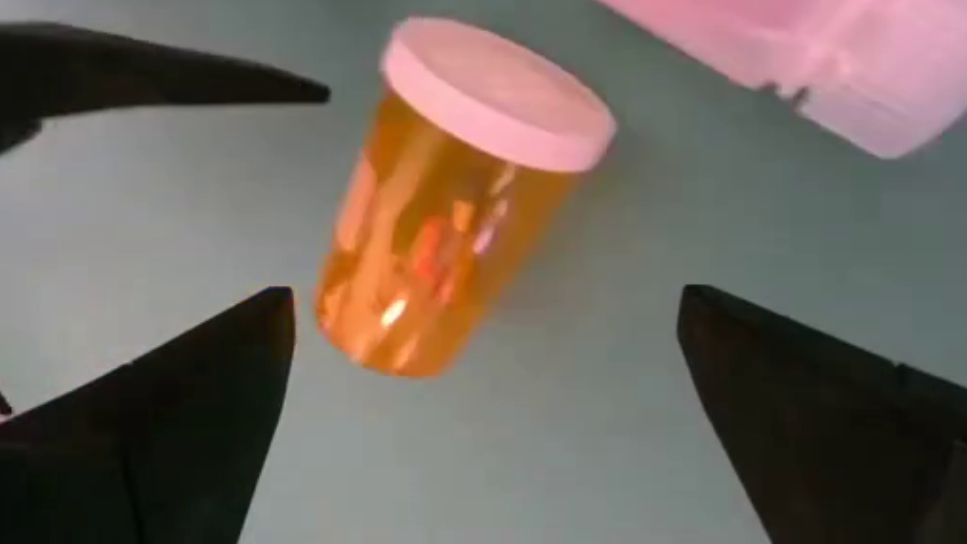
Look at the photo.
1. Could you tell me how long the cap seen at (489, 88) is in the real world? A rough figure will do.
44 millimeters.
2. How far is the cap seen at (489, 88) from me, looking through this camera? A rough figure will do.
109 millimeters.
